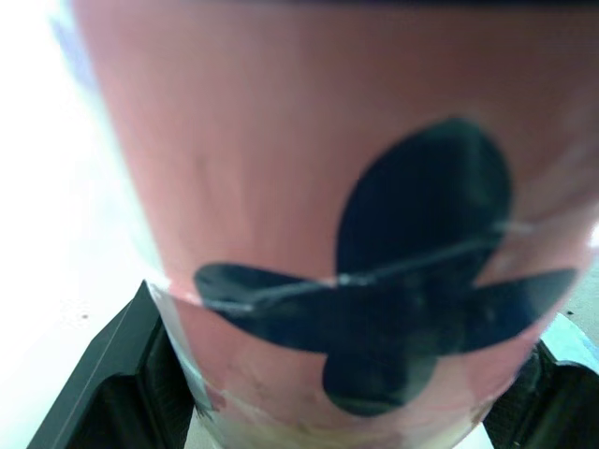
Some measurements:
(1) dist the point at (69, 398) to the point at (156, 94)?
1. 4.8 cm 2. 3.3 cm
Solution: 1
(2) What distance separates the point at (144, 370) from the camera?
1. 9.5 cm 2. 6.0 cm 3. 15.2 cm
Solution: 2
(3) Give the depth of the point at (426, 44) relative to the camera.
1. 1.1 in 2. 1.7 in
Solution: 2
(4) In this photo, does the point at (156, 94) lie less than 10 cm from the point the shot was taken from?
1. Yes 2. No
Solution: 1
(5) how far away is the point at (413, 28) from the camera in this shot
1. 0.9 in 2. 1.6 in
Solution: 2
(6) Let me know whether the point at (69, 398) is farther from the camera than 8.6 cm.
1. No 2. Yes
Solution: 1
